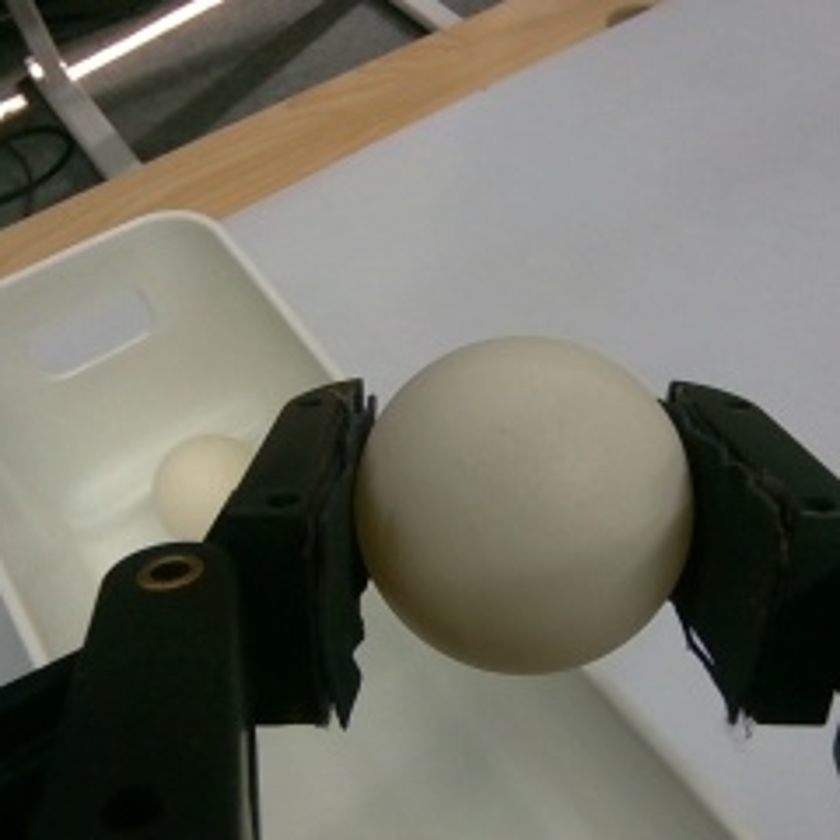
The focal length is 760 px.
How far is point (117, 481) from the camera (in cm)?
29.0
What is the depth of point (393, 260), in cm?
36.2
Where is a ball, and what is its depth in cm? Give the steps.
Position in the image: (204, 463)
Edge pixels: (166, 526), (223, 434)
Size in the image = sqrt((223 - 166)**2 + (526 - 434)**2) = 108 px
Real size ~ 3.6 cm
Distance = focal length * real size / size in the image = 760 * 3.6 / 108 = 25.3 cm
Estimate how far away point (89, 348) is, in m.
0.336
